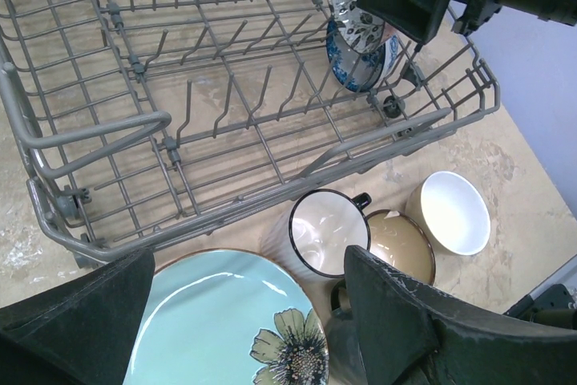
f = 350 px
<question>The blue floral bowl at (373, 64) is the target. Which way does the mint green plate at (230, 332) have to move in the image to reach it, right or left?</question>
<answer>right</answer>
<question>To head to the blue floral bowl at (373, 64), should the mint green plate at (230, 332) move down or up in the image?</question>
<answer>up</answer>
